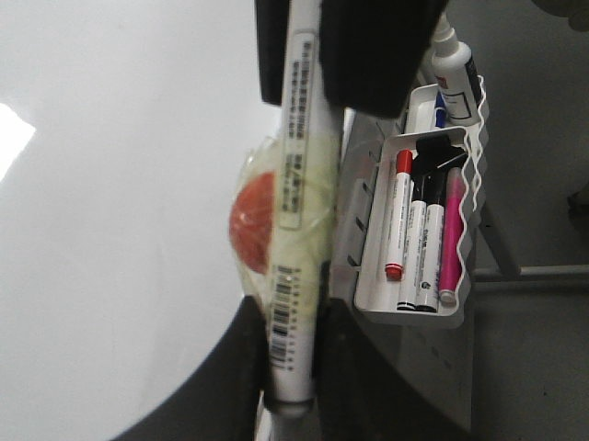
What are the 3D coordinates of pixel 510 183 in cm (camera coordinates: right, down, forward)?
(55.6, -4.9, 118.0)

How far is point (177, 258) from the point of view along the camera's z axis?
0.226 meters

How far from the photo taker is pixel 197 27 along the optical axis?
307 mm

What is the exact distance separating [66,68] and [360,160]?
266mm

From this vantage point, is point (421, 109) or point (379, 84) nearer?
point (379, 84)

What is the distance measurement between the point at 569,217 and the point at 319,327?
115.0 centimetres

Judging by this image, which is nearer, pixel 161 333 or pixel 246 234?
pixel 246 234

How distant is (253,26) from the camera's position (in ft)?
1.059

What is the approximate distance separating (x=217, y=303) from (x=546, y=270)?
99.8 cm

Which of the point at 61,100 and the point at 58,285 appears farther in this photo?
the point at 61,100

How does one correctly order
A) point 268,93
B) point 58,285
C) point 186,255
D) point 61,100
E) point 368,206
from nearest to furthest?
point 268,93 < point 58,285 < point 186,255 < point 61,100 < point 368,206

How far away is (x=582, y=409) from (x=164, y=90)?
3.250ft

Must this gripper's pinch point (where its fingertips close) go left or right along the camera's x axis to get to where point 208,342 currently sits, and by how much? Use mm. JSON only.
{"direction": "left", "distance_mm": 40}

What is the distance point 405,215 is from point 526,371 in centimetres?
75.1

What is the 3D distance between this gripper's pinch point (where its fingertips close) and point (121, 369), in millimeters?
117

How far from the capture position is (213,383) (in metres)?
0.075

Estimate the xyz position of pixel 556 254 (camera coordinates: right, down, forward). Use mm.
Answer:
(586, 118, 1028)

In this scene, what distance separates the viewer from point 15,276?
0.669ft

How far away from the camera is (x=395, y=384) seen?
76 mm

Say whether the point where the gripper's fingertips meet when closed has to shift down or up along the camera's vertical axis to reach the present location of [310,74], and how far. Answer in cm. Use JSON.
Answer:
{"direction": "up", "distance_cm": 6.0}

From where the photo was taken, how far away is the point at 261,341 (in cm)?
9.1

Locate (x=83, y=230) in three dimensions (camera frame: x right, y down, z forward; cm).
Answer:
(-10.2, 1.3, 22.1)

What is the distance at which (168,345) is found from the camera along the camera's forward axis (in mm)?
207

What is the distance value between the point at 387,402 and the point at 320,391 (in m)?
0.026

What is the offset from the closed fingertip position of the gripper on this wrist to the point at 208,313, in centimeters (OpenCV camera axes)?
(-4.1, 2.1, 10.2)

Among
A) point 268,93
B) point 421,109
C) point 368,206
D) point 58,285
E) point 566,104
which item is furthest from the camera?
point 566,104

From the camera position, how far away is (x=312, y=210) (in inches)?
3.82
